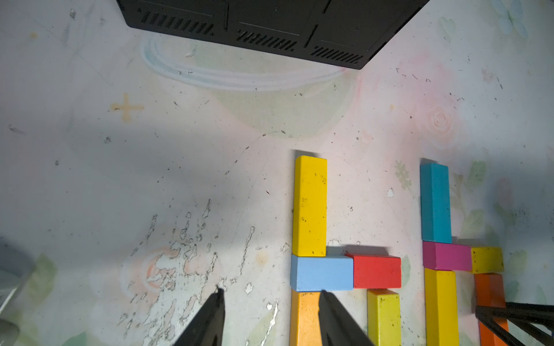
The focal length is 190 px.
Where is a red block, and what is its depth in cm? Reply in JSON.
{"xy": [378, 272], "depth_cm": 19.9}
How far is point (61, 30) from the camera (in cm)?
15.9
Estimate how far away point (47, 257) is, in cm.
14.0
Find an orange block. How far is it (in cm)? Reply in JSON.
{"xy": [489, 284], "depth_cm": 24.0}
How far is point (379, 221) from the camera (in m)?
0.224
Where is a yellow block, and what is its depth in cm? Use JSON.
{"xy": [310, 171], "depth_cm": 19.1}
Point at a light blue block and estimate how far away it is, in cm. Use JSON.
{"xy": [316, 273], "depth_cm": 17.9}
